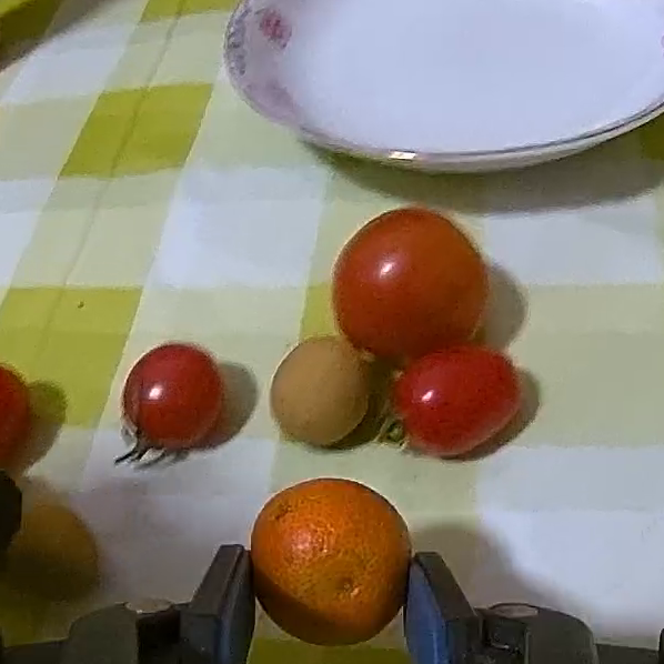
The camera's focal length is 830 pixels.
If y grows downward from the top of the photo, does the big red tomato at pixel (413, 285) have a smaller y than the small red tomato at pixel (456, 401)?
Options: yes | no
yes
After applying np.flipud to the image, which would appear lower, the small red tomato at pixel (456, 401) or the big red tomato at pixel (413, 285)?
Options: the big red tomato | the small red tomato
the big red tomato
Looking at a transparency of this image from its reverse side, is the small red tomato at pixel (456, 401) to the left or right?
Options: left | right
left
